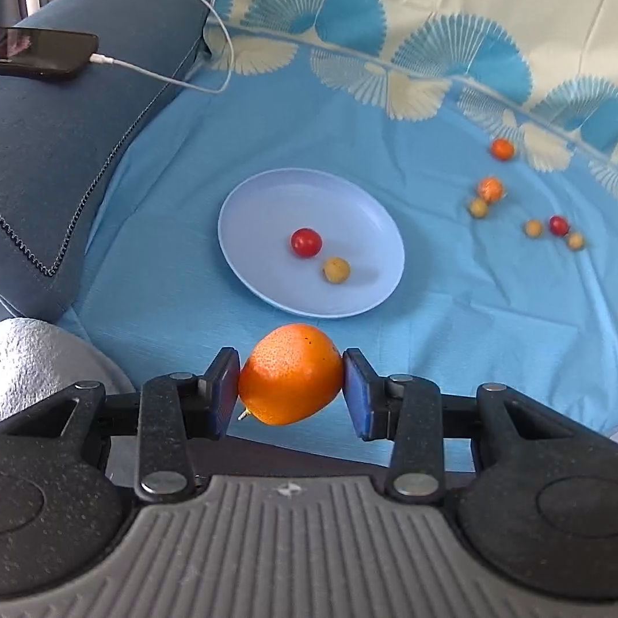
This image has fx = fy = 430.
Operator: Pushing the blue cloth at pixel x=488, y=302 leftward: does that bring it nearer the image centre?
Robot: Yes.
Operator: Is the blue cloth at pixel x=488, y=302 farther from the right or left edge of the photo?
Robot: Left.
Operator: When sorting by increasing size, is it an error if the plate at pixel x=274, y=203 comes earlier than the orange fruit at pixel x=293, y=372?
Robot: Yes.
